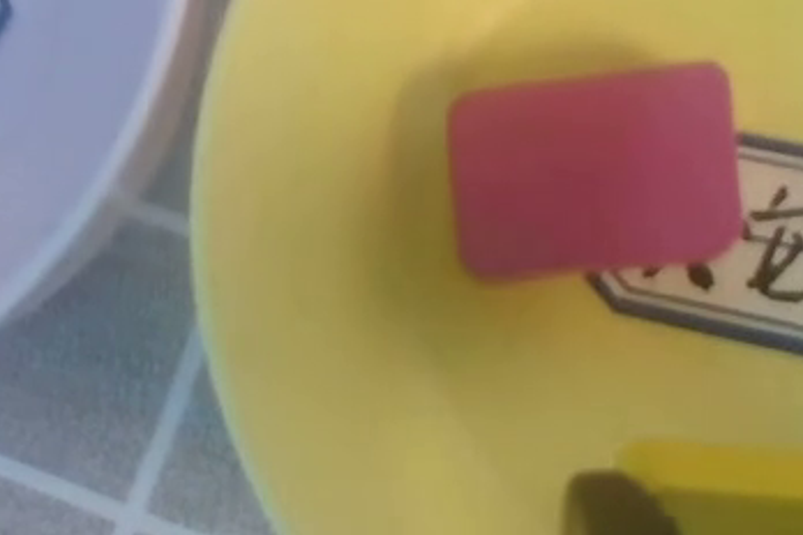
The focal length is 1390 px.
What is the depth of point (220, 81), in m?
0.139
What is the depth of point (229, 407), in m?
0.137
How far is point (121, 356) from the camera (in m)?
0.187
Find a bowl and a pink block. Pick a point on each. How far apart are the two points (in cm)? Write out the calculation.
Bowl: pixel (358, 434), depth ≈ 15.8 cm
Pink block: pixel (594, 169), depth ≈ 16.5 cm
Offset across the image ≈ 4.2 cm
Depth offset = 16.5 − 15.8 = 0.7 cm
Total distance = √(offset across the image² + depth offset²) = √(4.2² + 0.7²) = 4.3 cm
